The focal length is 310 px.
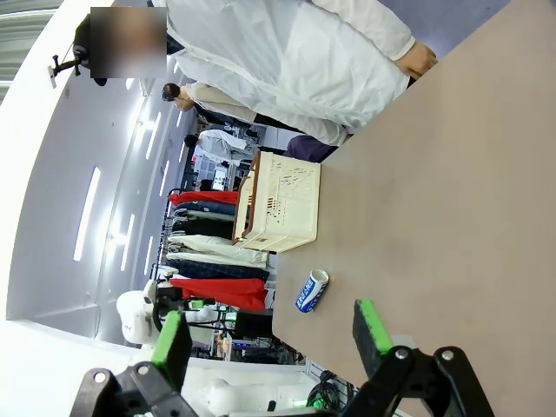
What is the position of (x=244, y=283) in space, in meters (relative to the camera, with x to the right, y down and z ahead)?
(-0.247, 0.497, 2.244)

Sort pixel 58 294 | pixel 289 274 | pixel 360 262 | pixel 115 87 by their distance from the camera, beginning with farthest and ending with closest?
pixel 115 87
pixel 58 294
pixel 289 274
pixel 360 262

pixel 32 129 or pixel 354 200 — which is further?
pixel 32 129

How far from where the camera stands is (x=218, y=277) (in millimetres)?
2282

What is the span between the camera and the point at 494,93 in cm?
34.0

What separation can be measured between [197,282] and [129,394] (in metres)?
2.230

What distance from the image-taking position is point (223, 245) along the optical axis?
2134mm

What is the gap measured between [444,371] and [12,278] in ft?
9.014

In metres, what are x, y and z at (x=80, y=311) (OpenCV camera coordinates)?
(-2.435, 1.179, 3.191)

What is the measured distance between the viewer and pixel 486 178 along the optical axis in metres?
0.353

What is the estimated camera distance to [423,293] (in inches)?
17.57

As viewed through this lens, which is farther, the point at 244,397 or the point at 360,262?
the point at 244,397

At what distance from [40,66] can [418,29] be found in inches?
114.14

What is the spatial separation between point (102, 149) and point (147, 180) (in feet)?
5.808

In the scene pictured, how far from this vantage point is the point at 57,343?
5.240 ft

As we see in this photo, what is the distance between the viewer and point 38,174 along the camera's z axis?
212.0 cm

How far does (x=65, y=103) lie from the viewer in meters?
2.376
